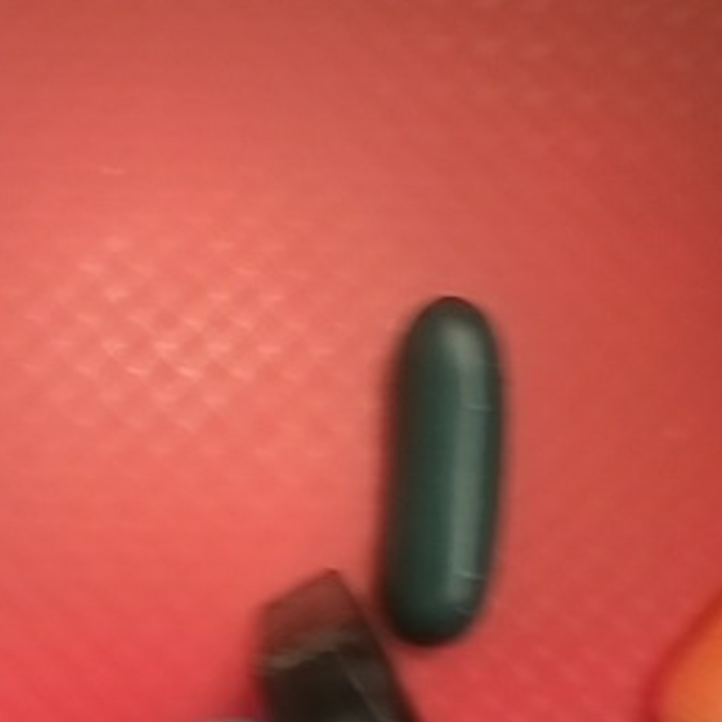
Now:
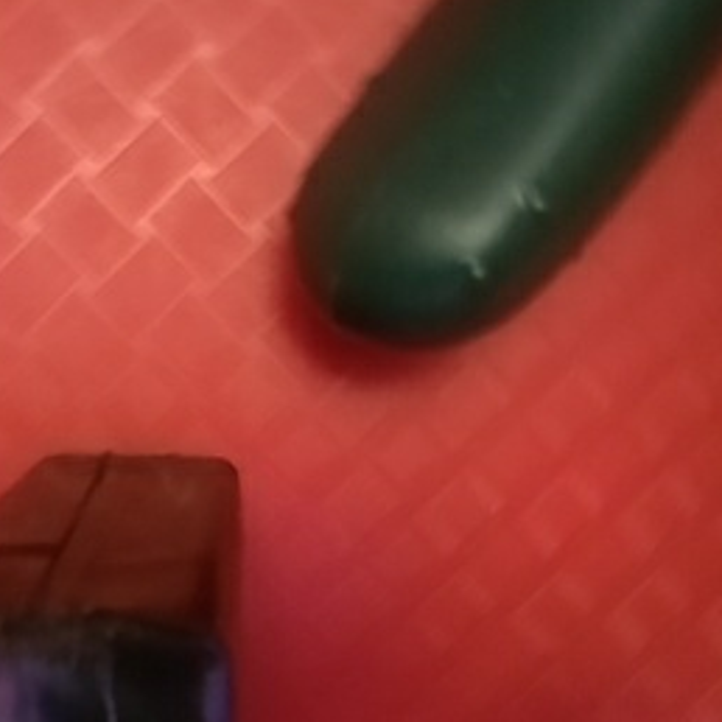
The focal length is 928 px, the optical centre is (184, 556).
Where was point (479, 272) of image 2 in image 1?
moved
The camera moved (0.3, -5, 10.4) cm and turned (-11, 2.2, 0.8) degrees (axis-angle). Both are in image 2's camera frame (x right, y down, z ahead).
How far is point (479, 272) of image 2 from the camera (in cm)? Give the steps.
Same point in image 1: it moved, so can't triangulate
Depth by eye ≈ 7.6 cm
